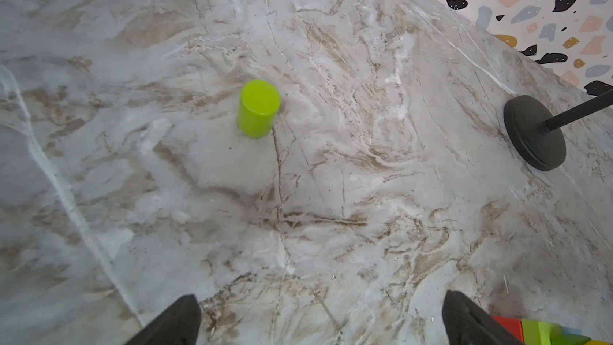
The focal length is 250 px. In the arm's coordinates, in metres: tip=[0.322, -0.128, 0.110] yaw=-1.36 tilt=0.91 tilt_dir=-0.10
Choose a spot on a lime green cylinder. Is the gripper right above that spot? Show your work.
Lime green cylinder: pixel (258, 108)
Going straight down, the gripper lands at: (269, 296)
Offset right in the picture ≈ -0.025 m
Offset up in the picture ≈ 0.120 m
Picture right, in the arm's axes = (cos(yaw), sin(yaw)) = (cos(-1.36), sin(-1.36)) = (0.209, -0.978)
Picture up, in the arm's axes = (-sin(yaw), cos(yaw)) = (0.978, 0.209)
Move = offset right × picture right + offset up × picture up = -0.025 × (0.209, -0.978) + 0.120 × (0.978, 0.209) = (0.112, 0.050) m
New position = tip + move = (0.322, -0.128) + (0.112, 0.050) = (0.434, -0.078) m
Distance to move = √(0.112² + 0.050²) = 0.123 m
Lined up (within 0.02 m)? 0.123 ≥ 0.02, so no
